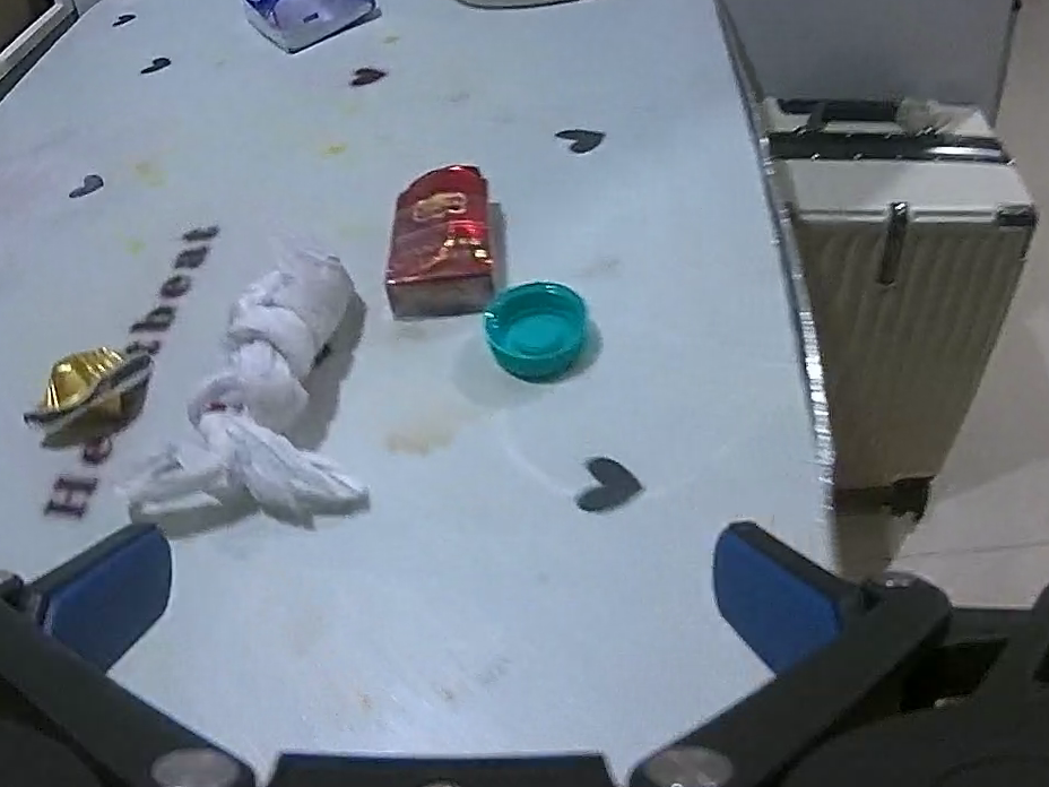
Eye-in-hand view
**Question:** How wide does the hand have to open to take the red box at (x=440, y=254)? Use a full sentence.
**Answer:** To fit around the red box at (x=440, y=254), the fingers should spread 5.3 cm.

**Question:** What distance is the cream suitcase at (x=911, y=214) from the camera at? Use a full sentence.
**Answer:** The cream suitcase at (x=911, y=214) lies at roughly 73.0 cm from the camera.

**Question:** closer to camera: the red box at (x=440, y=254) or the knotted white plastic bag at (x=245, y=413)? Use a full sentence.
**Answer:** From the camera's viewpoint, the closer of the red box at (x=440, y=254) and the knotted white plastic bag at (x=245, y=413) is the knotted white plastic bag.

